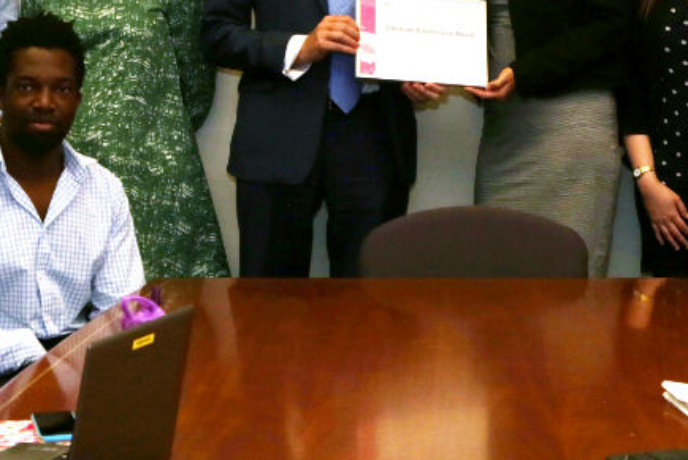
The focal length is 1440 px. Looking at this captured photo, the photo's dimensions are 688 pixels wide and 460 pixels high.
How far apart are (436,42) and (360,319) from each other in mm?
1449

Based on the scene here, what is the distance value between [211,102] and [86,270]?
1.67 m

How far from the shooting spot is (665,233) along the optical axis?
4261mm

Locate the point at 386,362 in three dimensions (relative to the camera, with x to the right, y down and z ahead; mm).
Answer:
(77, 239, 2643)

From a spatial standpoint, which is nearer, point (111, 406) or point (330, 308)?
point (111, 406)

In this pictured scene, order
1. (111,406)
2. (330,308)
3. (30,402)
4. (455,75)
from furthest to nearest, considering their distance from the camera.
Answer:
(455,75)
(330,308)
(30,402)
(111,406)

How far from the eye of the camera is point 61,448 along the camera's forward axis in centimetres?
210

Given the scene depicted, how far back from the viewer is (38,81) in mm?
3397

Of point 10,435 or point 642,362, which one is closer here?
point 10,435

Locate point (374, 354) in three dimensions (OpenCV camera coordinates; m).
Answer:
(0.06, 0.23, 2.70)

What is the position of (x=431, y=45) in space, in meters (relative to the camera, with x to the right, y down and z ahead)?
(0.26, -0.54, 4.22)

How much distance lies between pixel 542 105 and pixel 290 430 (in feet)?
7.69

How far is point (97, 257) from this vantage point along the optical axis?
3400mm

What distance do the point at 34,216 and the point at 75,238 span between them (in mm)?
107

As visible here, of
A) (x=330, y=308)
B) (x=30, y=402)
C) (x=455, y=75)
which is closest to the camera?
(x=30, y=402)

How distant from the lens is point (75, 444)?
1857 millimetres

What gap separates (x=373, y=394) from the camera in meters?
2.43

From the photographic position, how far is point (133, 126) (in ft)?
14.7

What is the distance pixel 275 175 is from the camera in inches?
172

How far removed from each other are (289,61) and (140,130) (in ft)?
1.79

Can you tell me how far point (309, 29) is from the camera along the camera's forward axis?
4.40 metres

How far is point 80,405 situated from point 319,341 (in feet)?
3.27
